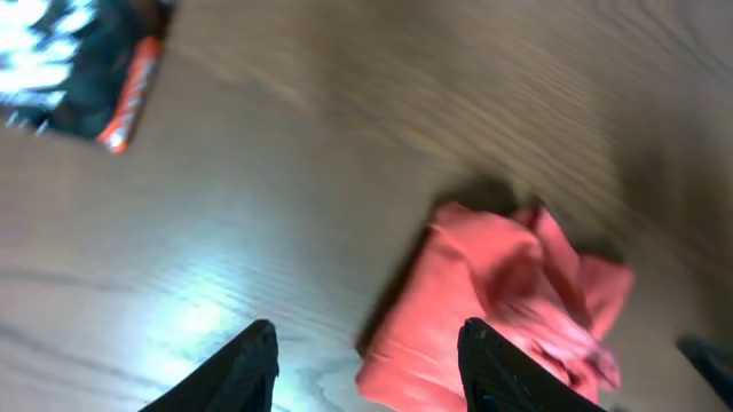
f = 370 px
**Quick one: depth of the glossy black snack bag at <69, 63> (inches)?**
8.8

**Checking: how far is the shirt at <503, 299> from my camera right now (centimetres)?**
26.8

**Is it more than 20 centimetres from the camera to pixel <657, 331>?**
Yes.

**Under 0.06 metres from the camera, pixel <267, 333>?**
No.

